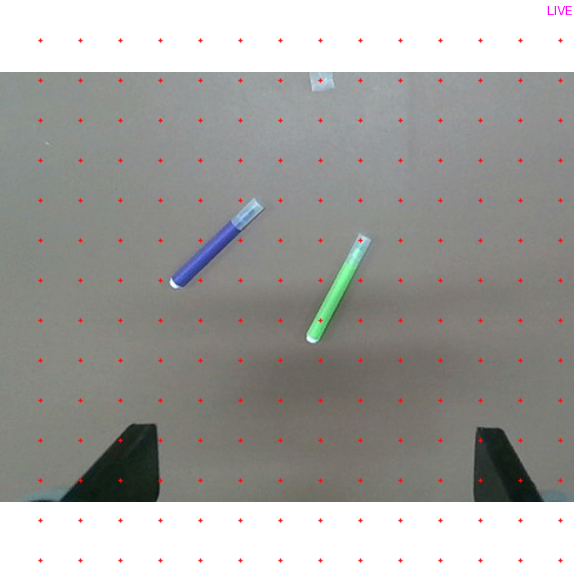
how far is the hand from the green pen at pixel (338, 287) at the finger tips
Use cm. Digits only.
41.8
